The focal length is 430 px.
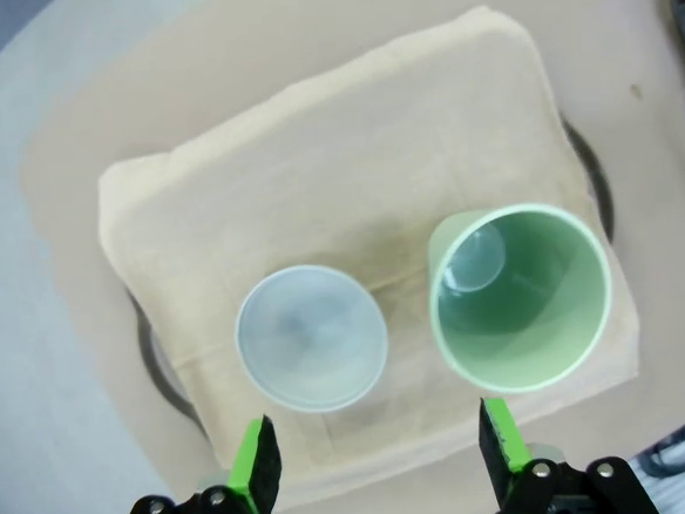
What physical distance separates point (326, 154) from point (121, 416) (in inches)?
12.65

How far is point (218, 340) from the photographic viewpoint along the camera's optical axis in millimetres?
348

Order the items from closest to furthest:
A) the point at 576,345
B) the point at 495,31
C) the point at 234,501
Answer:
the point at 234,501 → the point at 576,345 → the point at 495,31

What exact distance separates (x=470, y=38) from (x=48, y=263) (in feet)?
1.394

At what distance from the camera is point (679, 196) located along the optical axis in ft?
1.113

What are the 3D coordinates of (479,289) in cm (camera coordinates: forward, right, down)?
(31.9, 10.6, 2.5)

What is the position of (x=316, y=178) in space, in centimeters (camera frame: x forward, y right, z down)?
(31.9, -2.0, -5.9)

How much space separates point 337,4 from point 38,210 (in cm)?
33.0

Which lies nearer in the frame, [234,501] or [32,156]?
[234,501]

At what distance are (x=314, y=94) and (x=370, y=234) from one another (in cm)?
11.5

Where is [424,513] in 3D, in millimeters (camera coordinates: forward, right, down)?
(399, 88, 278)

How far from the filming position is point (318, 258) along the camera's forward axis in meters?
0.329

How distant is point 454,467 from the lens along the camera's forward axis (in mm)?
389

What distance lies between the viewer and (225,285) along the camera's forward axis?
1.106 ft

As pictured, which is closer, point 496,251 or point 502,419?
point 502,419

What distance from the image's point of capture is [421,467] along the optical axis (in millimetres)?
386

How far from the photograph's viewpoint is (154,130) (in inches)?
12.75

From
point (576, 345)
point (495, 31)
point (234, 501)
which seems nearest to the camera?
point (234, 501)

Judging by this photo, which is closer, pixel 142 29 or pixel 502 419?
pixel 502 419

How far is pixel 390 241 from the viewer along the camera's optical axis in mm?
324

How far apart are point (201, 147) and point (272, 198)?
71 mm

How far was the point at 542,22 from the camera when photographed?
1.021 ft
